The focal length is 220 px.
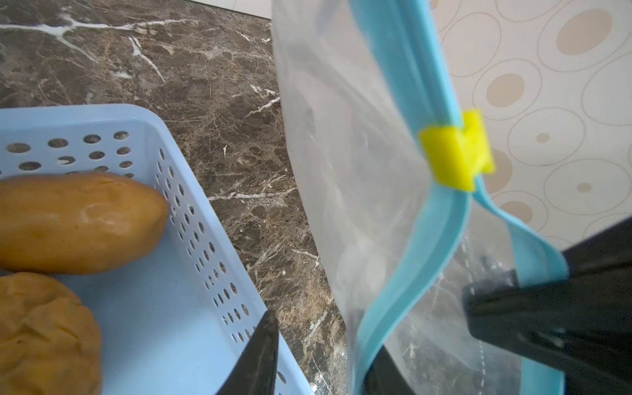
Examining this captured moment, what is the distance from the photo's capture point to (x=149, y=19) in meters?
0.301

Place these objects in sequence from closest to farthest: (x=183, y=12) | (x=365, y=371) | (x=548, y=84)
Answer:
(x=365, y=371) < (x=183, y=12) < (x=548, y=84)

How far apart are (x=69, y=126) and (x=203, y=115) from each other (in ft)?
0.538

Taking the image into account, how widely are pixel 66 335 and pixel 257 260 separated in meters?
0.137

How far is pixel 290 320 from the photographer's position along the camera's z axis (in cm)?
22.3

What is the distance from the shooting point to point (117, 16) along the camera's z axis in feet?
0.902

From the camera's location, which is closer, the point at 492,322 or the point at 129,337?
the point at 492,322

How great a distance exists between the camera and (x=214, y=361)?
17.4 cm

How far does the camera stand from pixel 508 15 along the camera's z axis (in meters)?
0.408

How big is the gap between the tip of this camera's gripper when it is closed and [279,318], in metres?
0.141

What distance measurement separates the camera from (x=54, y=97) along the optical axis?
20.0 centimetres

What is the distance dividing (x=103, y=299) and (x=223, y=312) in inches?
3.25

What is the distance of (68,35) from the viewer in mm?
233

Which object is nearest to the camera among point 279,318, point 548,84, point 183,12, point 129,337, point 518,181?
point 129,337

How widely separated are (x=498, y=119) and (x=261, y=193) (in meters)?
0.511

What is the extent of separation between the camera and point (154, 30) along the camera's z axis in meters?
0.297

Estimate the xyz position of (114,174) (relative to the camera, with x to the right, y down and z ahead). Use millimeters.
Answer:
(-136, -14, 150)

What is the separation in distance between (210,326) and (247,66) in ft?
1.166

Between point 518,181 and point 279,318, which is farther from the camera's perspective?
point 518,181

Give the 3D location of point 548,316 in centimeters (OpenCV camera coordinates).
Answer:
(7.7, 3.7, 7.2)

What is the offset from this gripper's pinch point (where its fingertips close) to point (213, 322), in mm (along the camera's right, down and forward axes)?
(-83, 47, 88)

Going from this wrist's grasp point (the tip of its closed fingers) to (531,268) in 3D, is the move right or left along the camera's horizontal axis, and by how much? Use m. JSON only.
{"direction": "right", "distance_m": 0.077}

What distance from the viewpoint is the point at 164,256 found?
18.6 centimetres

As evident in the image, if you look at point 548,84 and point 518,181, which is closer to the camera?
point 548,84

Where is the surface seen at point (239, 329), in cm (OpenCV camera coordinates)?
(-5.3, 8.9, 15.7)

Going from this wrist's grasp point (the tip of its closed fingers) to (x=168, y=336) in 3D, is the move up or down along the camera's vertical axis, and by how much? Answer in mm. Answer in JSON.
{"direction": "down", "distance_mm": 48}
